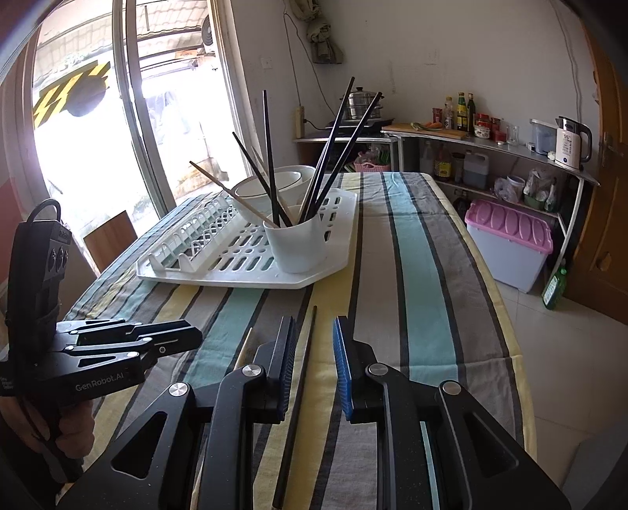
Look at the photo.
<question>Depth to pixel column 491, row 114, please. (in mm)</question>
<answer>941 millimetres.</answer>
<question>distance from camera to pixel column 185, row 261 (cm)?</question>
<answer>32.5 centimetres.</answer>
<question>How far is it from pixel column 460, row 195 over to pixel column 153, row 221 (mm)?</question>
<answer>1895 millimetres.</answer>
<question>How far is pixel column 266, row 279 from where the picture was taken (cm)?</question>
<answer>28.7 centimetres.</answer>
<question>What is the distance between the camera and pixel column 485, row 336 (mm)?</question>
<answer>181 millimetres.</answer>
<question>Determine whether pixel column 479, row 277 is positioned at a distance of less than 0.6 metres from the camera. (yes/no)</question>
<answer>Yes.</answer>
